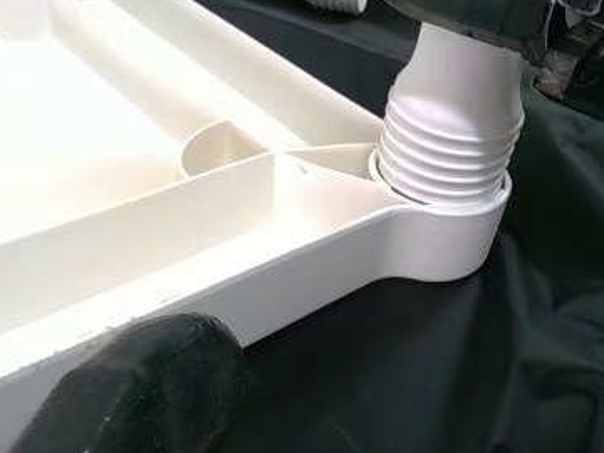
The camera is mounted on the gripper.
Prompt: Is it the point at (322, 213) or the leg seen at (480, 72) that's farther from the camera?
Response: The point at (322, 213)

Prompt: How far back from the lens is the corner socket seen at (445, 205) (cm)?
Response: 20.3 cm

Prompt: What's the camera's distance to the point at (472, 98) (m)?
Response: 0.192 m

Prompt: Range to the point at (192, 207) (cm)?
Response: 21.0 cm

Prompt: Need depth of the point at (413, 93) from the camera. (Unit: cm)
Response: 20.2 cm

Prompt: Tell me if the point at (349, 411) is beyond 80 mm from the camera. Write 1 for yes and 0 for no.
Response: 1

